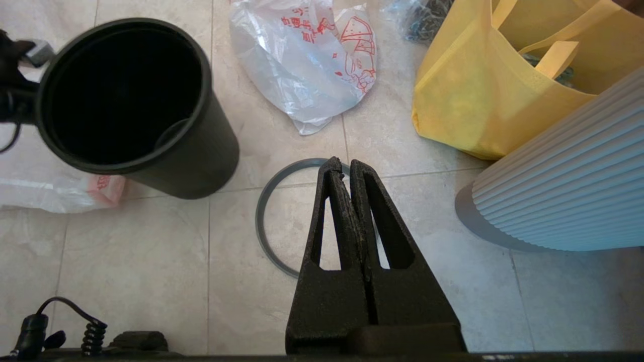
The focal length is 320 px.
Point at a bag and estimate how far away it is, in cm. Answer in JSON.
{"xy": [305, 52], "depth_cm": 59.5}
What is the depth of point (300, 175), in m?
0.672
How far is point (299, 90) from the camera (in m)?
0.632
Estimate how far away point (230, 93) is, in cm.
71.5
